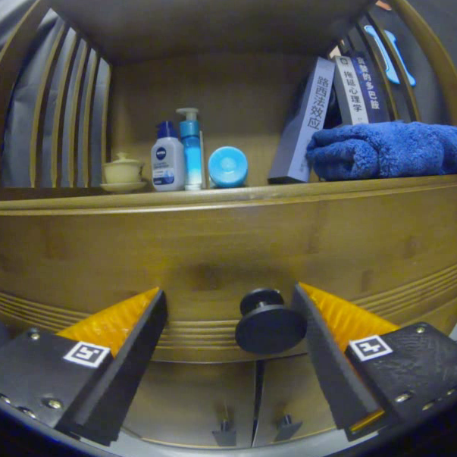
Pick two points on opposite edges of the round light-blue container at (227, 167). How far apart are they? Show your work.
Physical size ≈ 3.0 cm
Edges: (208, 167), (248, 167)
Size in the image = 248 − 208 = 40 px
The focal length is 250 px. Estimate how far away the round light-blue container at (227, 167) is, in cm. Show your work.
Depth = focal length × physical size ÷ size in the image = 250 × 3.0 ÷ 40 = 18.8 cm
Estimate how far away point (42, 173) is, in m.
0.28
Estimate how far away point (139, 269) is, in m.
0.14
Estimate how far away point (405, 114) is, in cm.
28.4
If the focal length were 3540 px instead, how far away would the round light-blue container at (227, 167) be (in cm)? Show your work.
Depth = focal length × physical size ÷ size in the image = 3540 × 3.0 ÷ 40 = 265.5 cm
